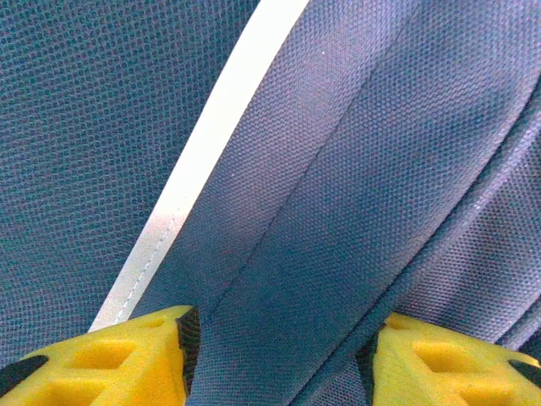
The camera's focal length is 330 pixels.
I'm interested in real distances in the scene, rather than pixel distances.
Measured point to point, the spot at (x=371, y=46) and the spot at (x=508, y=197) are 5 cm apart.
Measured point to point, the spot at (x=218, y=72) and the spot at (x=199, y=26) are 1 cm apart.
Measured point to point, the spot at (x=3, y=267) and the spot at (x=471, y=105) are 14 cm apart.
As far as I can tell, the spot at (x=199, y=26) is 8 cm from the camera.
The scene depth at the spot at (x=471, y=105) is 7 cm.
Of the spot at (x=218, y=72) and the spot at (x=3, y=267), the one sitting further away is the spot at (x=3, y=267).
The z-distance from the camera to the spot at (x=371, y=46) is 7 cm.
